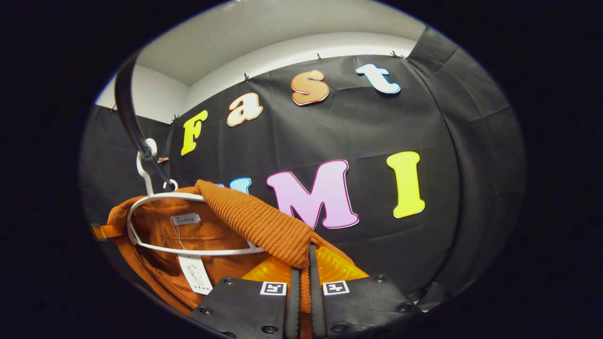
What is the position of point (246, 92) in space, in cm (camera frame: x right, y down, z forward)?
(-33.7, -54.5, 72.8)

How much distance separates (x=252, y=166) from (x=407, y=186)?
66.9cm

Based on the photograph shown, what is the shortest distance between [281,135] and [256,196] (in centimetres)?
32.9

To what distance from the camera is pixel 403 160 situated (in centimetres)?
49.5

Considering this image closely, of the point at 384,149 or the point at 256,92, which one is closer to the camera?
the point at 384,149

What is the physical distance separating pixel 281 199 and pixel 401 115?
0.683 metres

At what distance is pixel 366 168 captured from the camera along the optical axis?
0.536m

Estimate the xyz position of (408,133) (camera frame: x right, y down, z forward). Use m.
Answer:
(0.454, -0.198, 0.506)

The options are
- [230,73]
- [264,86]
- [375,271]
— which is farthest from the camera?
[230,73]

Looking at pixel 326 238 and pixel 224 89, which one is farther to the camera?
pixel 224 89

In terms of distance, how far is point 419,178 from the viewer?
470 millimetres

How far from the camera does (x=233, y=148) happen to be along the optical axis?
0.693m

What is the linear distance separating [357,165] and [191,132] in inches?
40.69

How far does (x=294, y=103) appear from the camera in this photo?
2.132 ft

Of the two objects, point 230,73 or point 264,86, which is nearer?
point 264,86

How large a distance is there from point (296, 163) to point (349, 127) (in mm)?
283

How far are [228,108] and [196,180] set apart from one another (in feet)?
1.710

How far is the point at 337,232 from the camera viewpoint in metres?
0.530

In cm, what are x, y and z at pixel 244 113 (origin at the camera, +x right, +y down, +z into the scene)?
(-31.7, -36.5, 70.5)

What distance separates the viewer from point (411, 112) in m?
0.508

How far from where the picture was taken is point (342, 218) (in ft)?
1.753

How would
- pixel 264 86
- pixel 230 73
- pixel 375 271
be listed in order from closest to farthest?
pixel 375 271 → pixel 264 86 → pixel 230 73

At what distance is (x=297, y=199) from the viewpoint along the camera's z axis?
592mm
